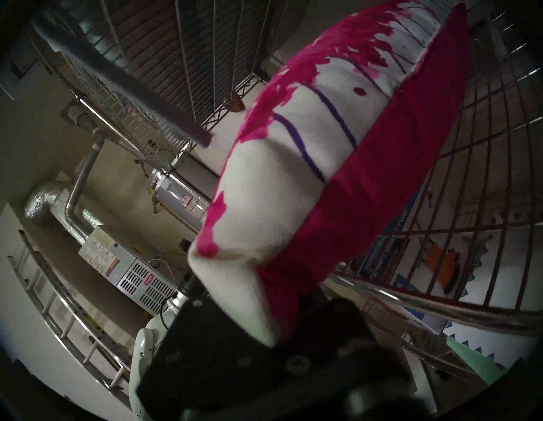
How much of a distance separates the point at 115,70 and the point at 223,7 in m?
0.34

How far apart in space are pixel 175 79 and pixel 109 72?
32.5 cm

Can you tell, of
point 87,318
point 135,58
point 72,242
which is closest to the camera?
point 135,58

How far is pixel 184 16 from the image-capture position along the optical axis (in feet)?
0.79

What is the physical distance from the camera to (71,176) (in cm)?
231.8

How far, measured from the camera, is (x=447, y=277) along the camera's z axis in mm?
374

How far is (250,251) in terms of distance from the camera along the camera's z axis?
78 mm

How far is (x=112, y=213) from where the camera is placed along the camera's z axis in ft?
8.00

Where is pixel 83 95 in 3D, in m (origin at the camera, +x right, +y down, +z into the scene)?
(-0.555, -0.330, 0.497)

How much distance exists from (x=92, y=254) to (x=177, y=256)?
3.265 feet

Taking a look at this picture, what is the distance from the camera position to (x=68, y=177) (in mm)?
2285

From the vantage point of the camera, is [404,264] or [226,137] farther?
[226,137]

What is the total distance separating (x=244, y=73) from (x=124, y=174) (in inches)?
105.35

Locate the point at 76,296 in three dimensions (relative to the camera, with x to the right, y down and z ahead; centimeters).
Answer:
(-181.5, 85.6, 158.0)

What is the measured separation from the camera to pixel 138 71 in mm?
252

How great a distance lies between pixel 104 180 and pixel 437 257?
3.28 m

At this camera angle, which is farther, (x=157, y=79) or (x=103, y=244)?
(x=103, y=244)

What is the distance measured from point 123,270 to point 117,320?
504 mm

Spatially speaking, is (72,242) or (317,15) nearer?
(317,15)

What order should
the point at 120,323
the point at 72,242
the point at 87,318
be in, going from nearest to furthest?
the point at 87,318
the point at 120,323
the point at 72,242

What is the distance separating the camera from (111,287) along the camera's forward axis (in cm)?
208.8

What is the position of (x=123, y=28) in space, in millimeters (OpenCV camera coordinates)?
(-165, -200, 179)

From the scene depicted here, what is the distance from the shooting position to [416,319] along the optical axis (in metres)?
0.36
